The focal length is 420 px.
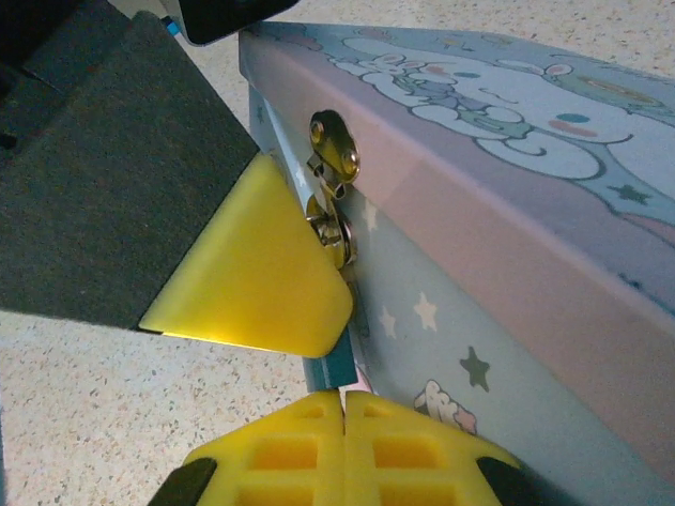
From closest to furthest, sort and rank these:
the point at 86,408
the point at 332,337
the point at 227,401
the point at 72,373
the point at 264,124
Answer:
the point at 332,337 < the point at 264,124 < the point at 227,401 < the point at 86,408 < the point at 72,373

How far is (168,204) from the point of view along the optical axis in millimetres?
68

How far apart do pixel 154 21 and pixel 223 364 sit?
0.194 meters

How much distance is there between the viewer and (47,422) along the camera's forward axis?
0.263m

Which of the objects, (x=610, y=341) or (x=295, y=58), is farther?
(x=295, y=58)

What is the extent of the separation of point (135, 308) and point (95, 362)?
25.5cm

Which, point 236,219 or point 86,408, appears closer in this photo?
point 236,219

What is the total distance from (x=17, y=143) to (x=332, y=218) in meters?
0.060

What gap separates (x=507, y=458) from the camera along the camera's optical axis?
6.3 cm

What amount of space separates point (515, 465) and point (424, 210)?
0.134ft

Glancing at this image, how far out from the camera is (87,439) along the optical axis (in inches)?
9.55

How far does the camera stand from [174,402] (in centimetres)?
23.2

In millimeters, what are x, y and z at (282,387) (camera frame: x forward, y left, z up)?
(211, 28, -68)

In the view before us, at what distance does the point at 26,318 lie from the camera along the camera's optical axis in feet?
1.090

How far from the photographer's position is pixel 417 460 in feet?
0.234

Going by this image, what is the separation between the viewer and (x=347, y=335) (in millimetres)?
94

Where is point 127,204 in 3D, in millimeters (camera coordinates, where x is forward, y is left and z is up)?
(66, 33, 8)
